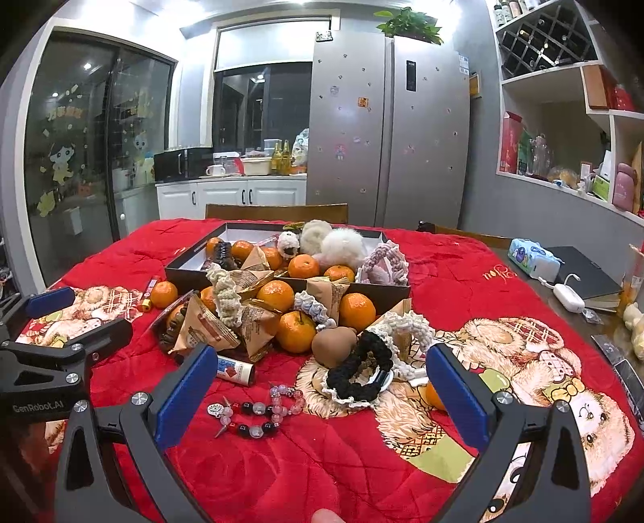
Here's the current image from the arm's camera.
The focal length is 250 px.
[request] In this picture, how far from the camera is the dark box at x=378, y=291?
[reply] about 27 centimeters
[request] In this image, which is closer: the black scrunchie at x=360, y=372 or the tissue pack at x=531, y=256?
[reply] the black scrunchie
[request] Is the spot at pixel x=134, y=341 located more distant from the camera compared to the spot at pixel x=125, y=276?
[reply] no
[request] Any idea how far the black scrunchie at x=360, y=372 is from the tube at x=235, y=369?
[reply] about 11 centimeters
[request] Checking: how far is the tube at x=235, y=369 from my camera right now?
[reply] about 19 centimeters
